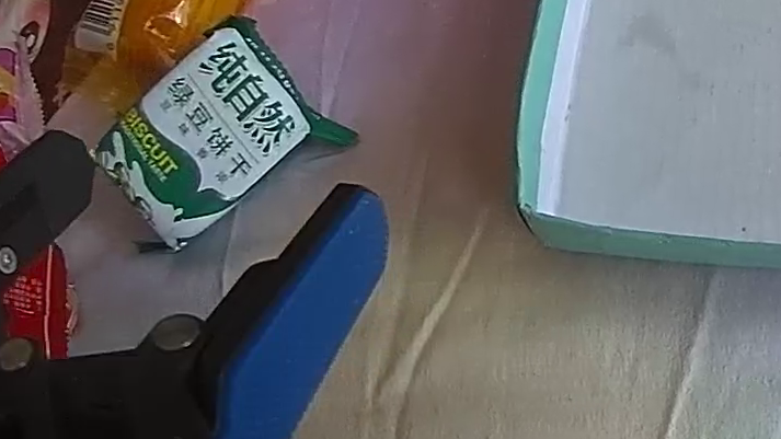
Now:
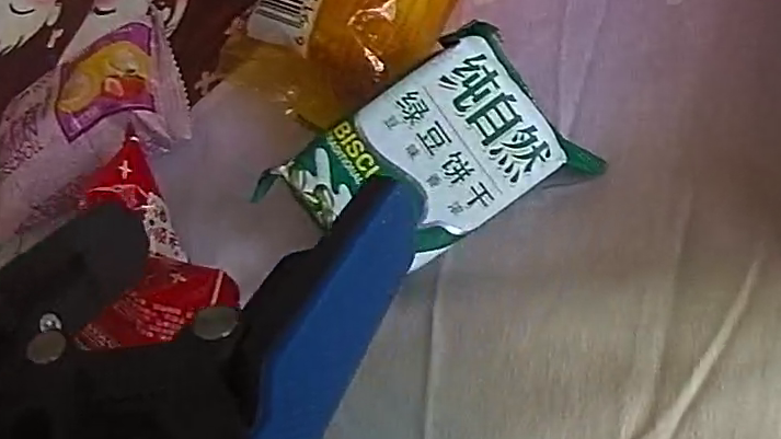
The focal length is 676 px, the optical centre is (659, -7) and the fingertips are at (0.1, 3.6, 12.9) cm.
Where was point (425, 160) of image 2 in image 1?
[194, 136]
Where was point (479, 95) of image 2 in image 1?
[231, 78]
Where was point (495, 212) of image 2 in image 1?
[256, 180]
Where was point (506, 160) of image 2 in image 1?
[258, 132]
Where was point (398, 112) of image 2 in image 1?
[170, 96]
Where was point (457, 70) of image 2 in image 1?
[212, 57]
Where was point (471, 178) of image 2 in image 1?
[231, 150]
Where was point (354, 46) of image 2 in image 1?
[149, 47]
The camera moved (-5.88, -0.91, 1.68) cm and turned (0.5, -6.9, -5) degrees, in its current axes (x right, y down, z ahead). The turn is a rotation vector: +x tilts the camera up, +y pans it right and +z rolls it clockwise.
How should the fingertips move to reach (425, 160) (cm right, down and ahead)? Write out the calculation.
Same point in image 1: (194, 136)
Lens distortion: too large to triangulate
Estimated depth ≈ 15.2 cm
Right of the camera ≈ -5.6 cm
Down from the camera ≈ 4.0 cm
Offset = (right, down, depth) - fingertips = (-5.6, 4.0, 15.2) - (0.1, 3.6, 12.9) = (-5.7, 0.4, 2.3) cm
Would closing now pinch that exact spot? no
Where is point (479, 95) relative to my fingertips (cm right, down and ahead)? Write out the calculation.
Same point in image 1: (231, 78)
Lens distortion: too large to triangulate
Estimated depth ≈ 15.9 cm
Right of the camera ≈ -4.4 cm
Down from the camera ≈ 2.5 cm
Offset = (right, down, depth) - fingertips = (-4.4, 2.5, 15.9) - (0.1, 3.6, 12.9) = (-4.5, -1.1, 3.0) cm
Would closing now pinch that exact spot? no
